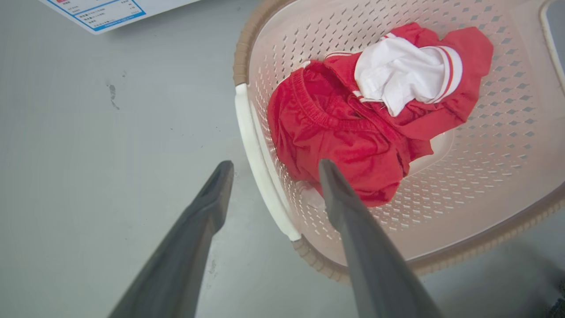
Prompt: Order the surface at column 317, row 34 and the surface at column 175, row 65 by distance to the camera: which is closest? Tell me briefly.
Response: The surface at column 317, row 34, by the look of it.

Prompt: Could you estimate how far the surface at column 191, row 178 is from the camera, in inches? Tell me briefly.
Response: 13.0 in.

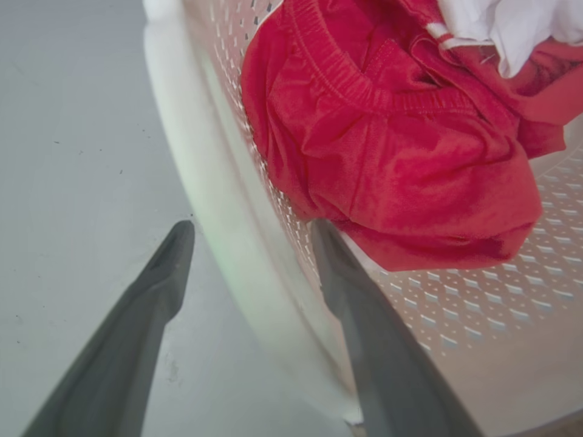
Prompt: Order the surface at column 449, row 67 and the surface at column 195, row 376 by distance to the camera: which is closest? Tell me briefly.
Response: The surface at column 449, row 67, by the look of it.

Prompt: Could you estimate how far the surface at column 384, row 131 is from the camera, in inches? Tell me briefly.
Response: 6.7 in.

